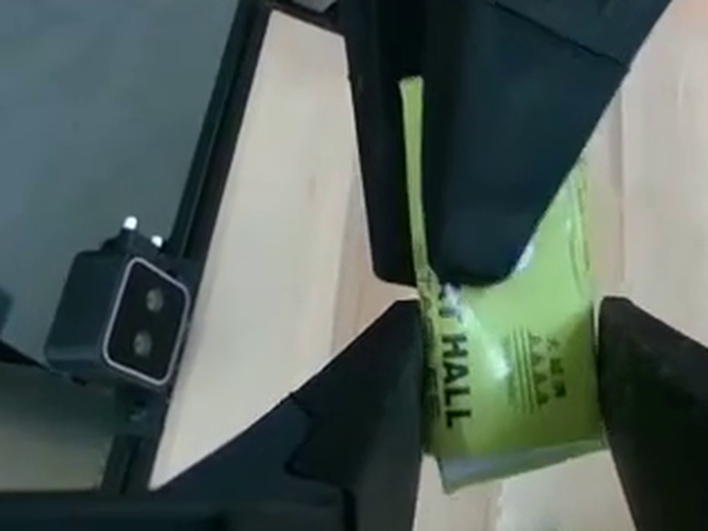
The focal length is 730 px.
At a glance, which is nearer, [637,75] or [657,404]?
[657,404]

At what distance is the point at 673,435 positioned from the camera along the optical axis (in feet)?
0.252

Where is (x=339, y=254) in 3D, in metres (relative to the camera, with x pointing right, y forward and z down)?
(-0.006, 0.331, -0.005)

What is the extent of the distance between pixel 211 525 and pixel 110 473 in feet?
1.002

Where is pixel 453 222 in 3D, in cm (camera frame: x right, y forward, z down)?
(1.2, 8.5, -0.5)

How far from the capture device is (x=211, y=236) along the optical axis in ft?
1.160

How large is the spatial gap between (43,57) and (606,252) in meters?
1.300

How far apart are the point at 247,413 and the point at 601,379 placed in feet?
0.759

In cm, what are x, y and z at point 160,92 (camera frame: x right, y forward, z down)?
(-31.8, 125.4, -28.9)

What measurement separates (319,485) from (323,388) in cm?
1.9

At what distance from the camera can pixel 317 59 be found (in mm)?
380

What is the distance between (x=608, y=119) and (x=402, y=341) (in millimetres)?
268

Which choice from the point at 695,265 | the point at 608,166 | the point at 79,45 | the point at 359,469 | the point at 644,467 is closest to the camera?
the point at 359,469

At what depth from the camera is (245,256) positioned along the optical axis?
1.128 feet

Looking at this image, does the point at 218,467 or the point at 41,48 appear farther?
the point at 41,48

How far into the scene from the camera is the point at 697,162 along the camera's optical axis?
0.990 ft

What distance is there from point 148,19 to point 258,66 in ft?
3.431

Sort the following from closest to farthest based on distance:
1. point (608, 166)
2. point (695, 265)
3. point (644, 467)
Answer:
point (644, 467) < point (695, 265) < point (608, 166)

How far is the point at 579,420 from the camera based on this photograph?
97mm

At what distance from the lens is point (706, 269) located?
284 millimetres

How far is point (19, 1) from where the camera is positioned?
1.442 meters

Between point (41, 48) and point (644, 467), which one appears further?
point (41, 48)

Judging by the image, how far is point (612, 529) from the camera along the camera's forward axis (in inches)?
10.17
